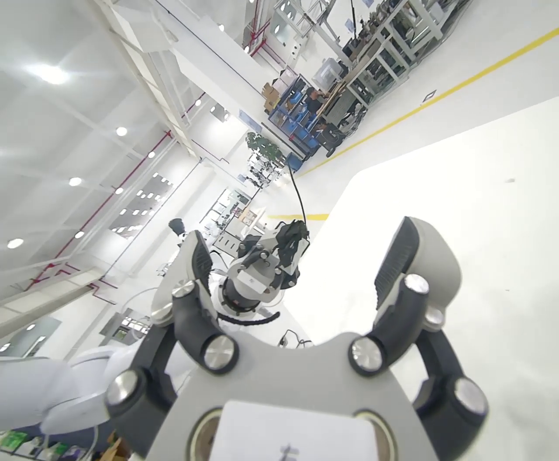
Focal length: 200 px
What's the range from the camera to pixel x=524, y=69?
It's roughly 133.2 centimeters from the lens.
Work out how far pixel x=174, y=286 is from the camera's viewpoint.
About 8.4 centimeters from the camera.
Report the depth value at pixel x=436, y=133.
It's 168.9 centimeters away.
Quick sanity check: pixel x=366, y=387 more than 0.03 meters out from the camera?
yes
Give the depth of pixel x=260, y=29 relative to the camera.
About 566.5 centimeters.
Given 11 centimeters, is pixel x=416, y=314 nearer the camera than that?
yes
